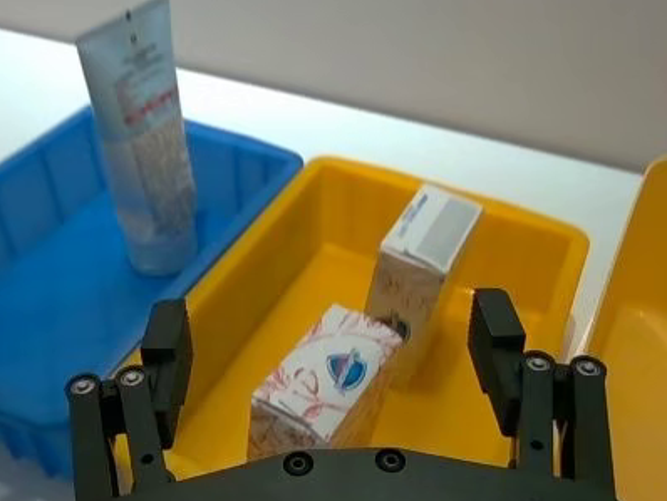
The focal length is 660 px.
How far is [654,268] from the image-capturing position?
412mm

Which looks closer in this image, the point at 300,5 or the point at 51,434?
the point at 51,434

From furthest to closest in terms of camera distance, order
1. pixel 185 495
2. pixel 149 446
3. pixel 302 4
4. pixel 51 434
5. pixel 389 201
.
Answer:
pixel 302 4 > pixel 389 201 > pixel 51 434 > pixel 149 446 > pixel 185 495

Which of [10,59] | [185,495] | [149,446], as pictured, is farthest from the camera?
[10,59]

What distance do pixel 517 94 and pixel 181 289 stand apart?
35.7 cm

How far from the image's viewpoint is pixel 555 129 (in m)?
0.57

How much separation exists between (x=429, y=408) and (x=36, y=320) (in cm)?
25.1

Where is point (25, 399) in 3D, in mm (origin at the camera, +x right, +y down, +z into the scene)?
(-137, 67, 289)

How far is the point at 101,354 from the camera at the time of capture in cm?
39.6

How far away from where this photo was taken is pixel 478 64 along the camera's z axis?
557mm

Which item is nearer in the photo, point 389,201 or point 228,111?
point 389,201

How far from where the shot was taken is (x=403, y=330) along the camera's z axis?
1.119 feet

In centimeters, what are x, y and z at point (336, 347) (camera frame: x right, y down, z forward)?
(0.1, 3.7, 25.2)

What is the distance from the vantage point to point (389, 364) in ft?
0.87

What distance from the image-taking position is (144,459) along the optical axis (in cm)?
13.7

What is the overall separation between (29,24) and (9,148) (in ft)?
0.79

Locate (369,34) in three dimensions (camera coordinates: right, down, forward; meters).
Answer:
(0.031, -0.191, 0.578)

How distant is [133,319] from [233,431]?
0.11 meters

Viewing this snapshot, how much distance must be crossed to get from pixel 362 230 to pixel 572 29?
23.5cm

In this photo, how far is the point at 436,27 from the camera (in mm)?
550

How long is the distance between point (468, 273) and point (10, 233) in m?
0.31

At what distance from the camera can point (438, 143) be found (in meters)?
0.58
